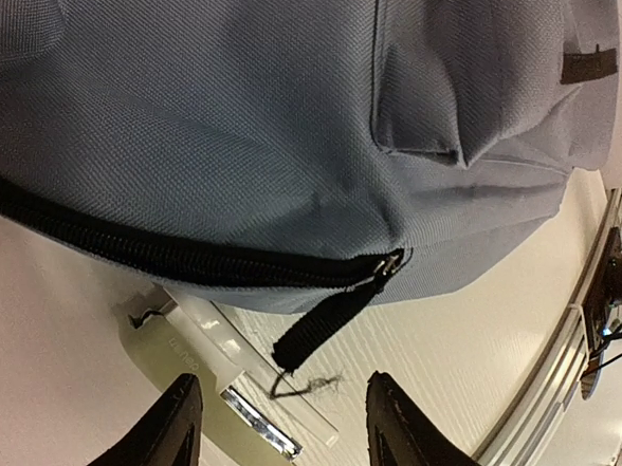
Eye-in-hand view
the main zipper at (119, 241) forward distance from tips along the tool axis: 0.5 inches
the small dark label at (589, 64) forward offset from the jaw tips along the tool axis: 1.4 inches
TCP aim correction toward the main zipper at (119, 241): left by 1.8 inches, up by 1.6 inches
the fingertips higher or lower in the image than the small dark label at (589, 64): lower
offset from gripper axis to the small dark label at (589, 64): right by 4.0 inches, up by 3.7 inches
